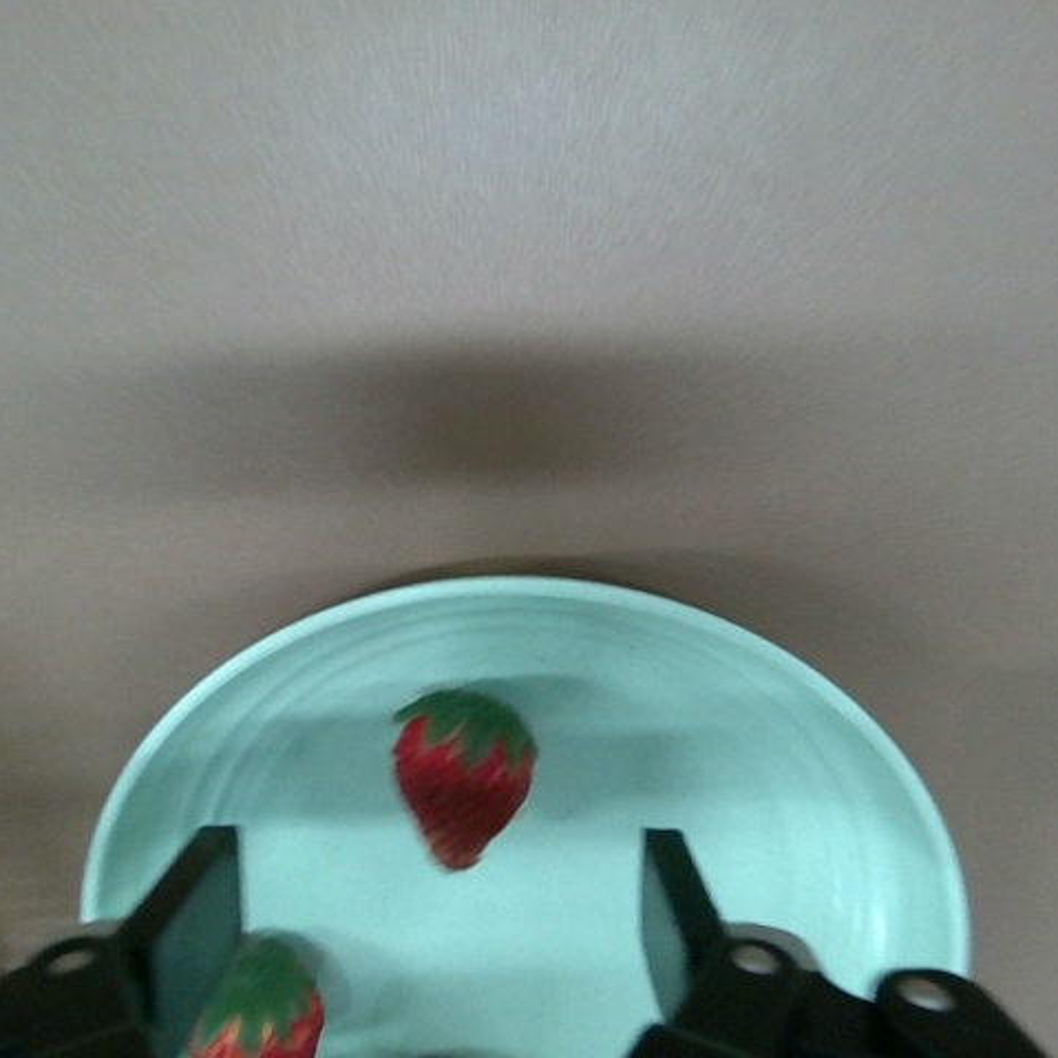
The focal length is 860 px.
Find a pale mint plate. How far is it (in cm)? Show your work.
Position in the image: (676, 721)
Edge pixels: (102, 817), (939, 817)
Apparent size = 939 - 102 = 837 px
True size ~ 17.5 cm
Distance from the camera = focal length * true size / apparent size = 860 * 17.5 / 837 = 18.0 cm
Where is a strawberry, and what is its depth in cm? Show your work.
Position in the image: (467, 754)
Edge pixels: (429, 694), (500, 831)
Apparent size = sqrt((500 - 429)**2 + (831 - 694)**2) = 154 px
True size ~ 3.3 cm
Distance from the camera = focal length * true size / apparent size = 860 * 3.3 / 154 = 18.4 cm
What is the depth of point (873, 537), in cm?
18.5
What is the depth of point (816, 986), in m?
0.105
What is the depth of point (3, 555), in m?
0.193
